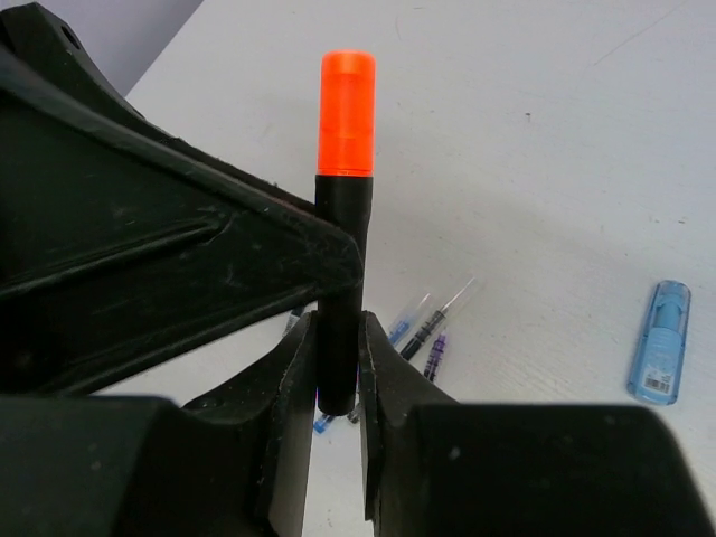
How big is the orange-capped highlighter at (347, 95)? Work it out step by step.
True size ≈ 3.1 cm
Edge pixels: (345, 174), (349, 50)
Size in the image = √((349 - 345)² + (174 - 50)²) = 124 px
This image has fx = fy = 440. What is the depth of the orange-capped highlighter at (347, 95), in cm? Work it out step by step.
Depth = focal length · true size / size in the image = 440 · 3.1 / 124 = 11.0 cm
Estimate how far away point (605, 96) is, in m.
0.373
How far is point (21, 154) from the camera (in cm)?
8.5
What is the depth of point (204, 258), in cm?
9.6
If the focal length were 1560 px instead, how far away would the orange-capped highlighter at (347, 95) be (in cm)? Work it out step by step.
Depth = focal length · true size / size in the image = 1560 · 3.1 / 124 = 39.0 cm
